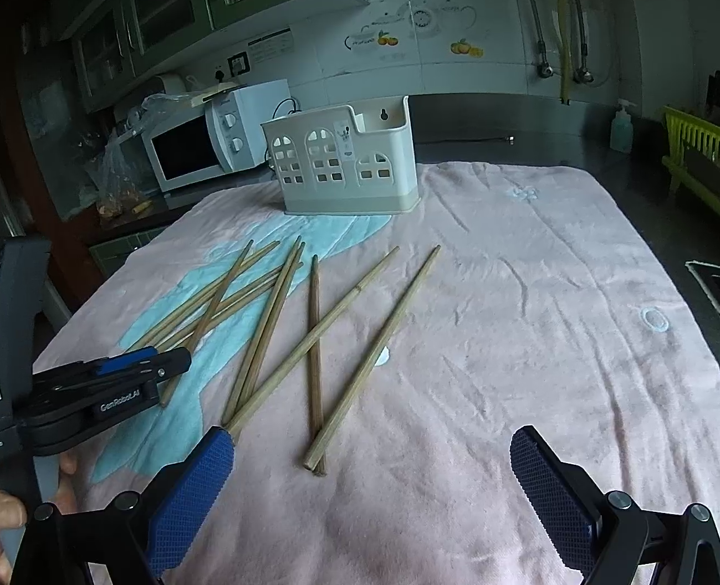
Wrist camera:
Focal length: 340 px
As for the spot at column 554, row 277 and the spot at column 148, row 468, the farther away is the spot at column 554, row 277.
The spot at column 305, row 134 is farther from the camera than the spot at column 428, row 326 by 15 centimetres.
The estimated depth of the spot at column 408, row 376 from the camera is 21 centimetres.
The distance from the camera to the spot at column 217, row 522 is 14 centimetres.
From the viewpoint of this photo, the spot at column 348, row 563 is 12 centimetres away.
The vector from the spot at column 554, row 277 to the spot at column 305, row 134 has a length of 33 centimetres.
